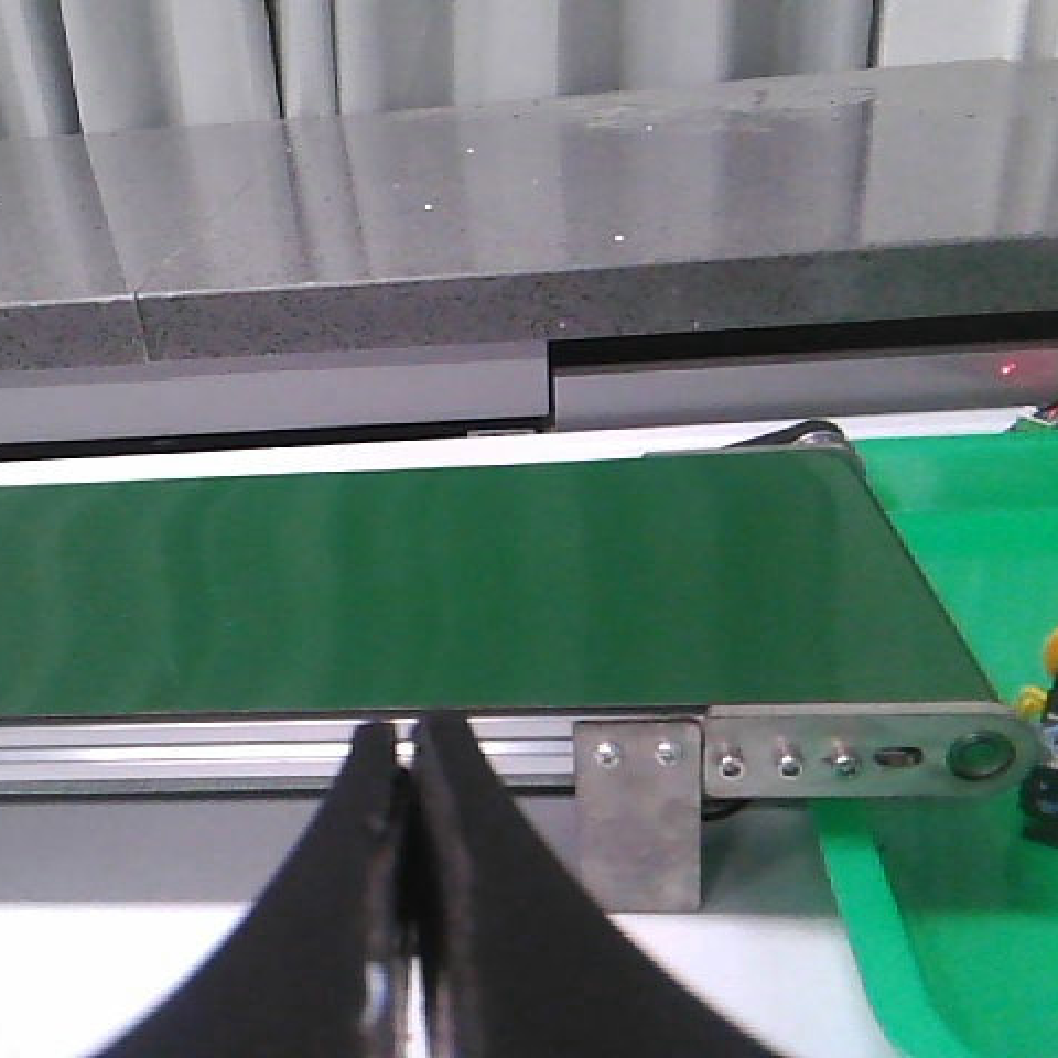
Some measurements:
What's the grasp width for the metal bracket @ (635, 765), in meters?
The metal bracket @ (635, 765) is roughly 0.032 meters across.
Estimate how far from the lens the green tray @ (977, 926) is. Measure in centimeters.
In this image, the depth of the green tray @ (977, 926) is roughly 30.1 centimeters.
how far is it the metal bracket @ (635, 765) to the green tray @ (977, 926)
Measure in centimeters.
A straight line from the metal bracket @ (635, 765) to the green tray @ (977, 926) would be 10.6 centimeters long.
